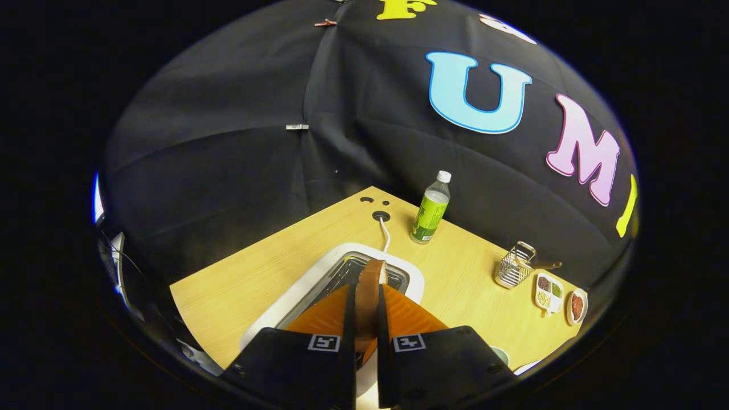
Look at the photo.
(1) Which is farther away in this picture, the wooden table @ 250,279 or the green label @ 431,210?
a) the green label
b) the wooden table
Solution: a)
(2) Depth estimate for point 319,336, please.
a) 0.018 metres
b) 0.009 metres
c) 0.064 metres
d) 0.034 metres
Solution: c)
(3) Give the depth of the white toaster @ 319,273 relative to the camera.
a) 0.175 metres
b) 0.124 metres
Solution: a)
